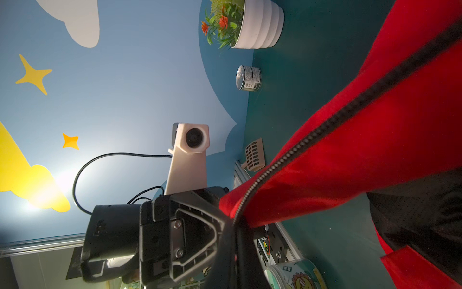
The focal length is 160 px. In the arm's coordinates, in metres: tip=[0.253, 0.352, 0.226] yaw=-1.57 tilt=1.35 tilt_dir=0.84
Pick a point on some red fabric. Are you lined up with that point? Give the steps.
Red fabric: pixel (413, 272)
Spot straight below the gripper: (264, 221)
Error right in the image: about -0.002 m
Error up in the image: about -0.045 m
Image right, in the arm's axes = (cos(yaw), sin(yaw)) = (cos(-1.57), sin(-1.57)) = (0.001, -1.000)
Image up, in the arm's axes = (-sin(yaw), cos(yaw)) = (1.000, 0.001)
Move = error right * image right + error up * image up = -0.002 * (0.001, -1.000) + (-0.045) * (1.000, 0.001) = (-0.045, 0.002) m
Goal = tip + move = (0.253, 0.352) + (-0.045, 0.002) = (0.208, 0.354) m
Length of the move = sqrt((-0.045)^2 + 0.002^2) = 0.045 m
Lined up (within 0.02 m)? 0.045 >= 0.02, so no
